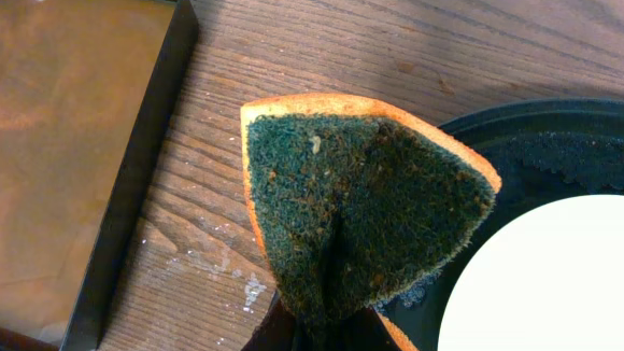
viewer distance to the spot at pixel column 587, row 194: 205 mm
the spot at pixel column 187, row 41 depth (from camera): 239 mm
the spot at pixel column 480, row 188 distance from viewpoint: 63 mm
